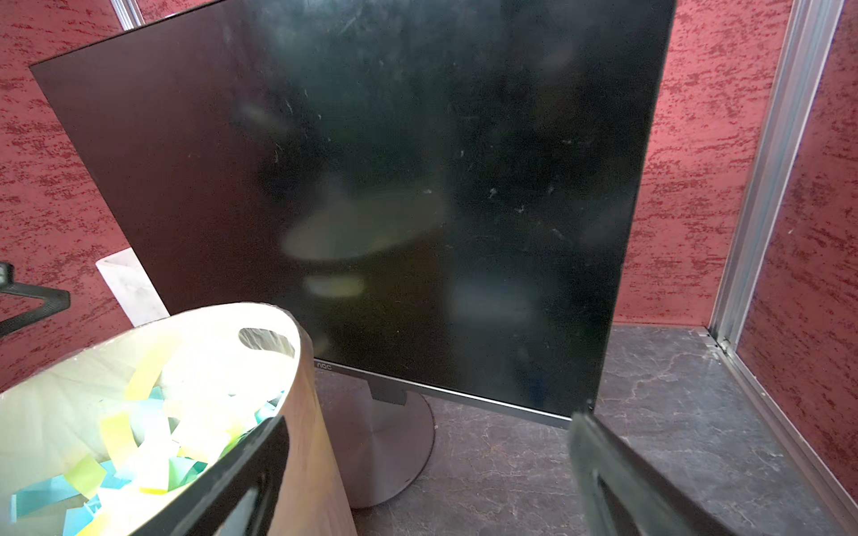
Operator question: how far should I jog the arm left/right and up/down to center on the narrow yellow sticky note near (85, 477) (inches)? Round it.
12 to the left; 8 down
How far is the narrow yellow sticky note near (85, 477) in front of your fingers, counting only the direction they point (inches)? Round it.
4
